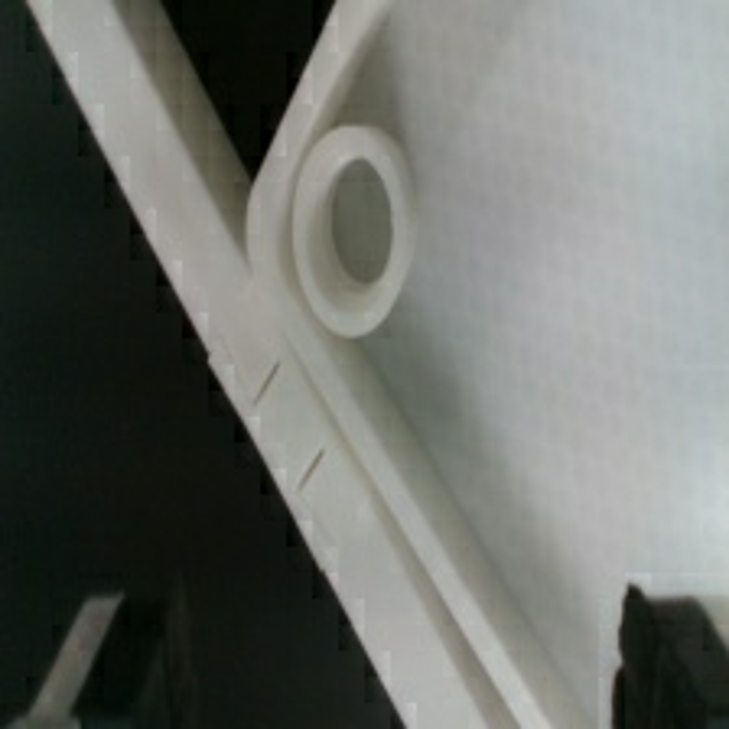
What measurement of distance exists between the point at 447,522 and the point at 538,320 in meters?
0.046

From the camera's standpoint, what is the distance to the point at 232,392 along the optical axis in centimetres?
15.7

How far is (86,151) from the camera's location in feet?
0.614

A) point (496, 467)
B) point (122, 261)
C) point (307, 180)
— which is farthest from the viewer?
point (122, 261)

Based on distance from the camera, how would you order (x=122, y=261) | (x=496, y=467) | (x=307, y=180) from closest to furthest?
(x=307, y=180) < (x=496, y=467) < (x=122, y=261)

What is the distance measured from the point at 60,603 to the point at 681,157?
0.817 ft

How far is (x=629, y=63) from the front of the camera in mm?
146

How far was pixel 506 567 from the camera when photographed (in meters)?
0.174

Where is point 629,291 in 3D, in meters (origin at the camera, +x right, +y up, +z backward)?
(0.078, 0.011, -0.155)

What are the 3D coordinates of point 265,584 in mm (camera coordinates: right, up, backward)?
(-40, -49, -197)

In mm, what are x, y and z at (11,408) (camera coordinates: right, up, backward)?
(-146, -11, -210)

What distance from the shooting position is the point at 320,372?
0.151 metres

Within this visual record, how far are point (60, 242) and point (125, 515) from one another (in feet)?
0.210

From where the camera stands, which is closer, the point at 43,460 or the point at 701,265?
the point at 701,265

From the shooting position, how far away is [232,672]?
0.675 feet

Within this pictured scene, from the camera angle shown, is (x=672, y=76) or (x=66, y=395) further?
(x=66, y=395)

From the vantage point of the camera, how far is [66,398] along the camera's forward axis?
204 millimetres

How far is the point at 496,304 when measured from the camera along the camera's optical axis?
163 millimetres

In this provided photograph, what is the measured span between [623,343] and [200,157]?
131 mm

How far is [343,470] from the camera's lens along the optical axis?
0.505 ft

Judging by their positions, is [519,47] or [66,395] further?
[66,395]

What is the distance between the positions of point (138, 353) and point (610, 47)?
170mm
